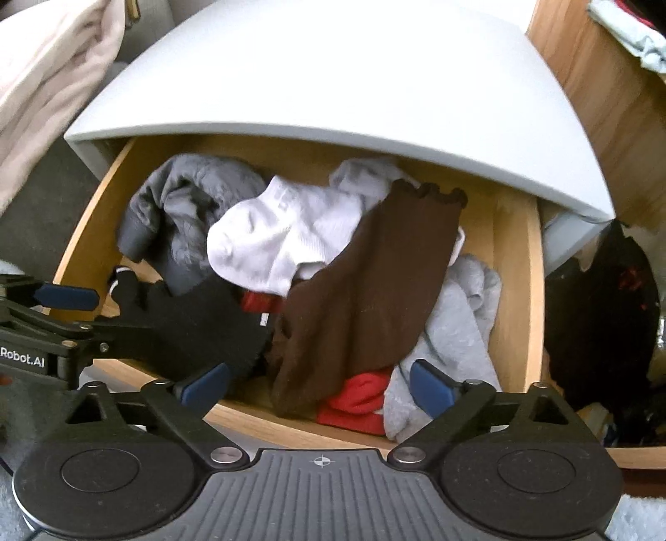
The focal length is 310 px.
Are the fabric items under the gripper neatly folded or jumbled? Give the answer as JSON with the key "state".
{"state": "jumbled"}
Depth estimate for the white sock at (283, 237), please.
The camera is separated from the white sock at (283, 237) by 21.3 cm.
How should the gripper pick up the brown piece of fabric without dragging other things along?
Pinch it gently near its upper end and lift it slowly straight up so the fabric around it stays put.
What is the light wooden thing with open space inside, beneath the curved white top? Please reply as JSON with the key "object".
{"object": "drawer"}
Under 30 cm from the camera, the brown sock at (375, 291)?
Yep
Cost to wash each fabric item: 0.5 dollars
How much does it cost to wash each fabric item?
0.5 dollars
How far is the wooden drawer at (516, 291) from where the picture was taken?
Seen from the camera, the wooden drawer at (516, 291) lies at a depth of 21.8 cm.
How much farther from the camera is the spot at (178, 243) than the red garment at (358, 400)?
Depth-wise, the spot at (178, 243) exceeds the red garment at (358, 400) by 4.3 cm.
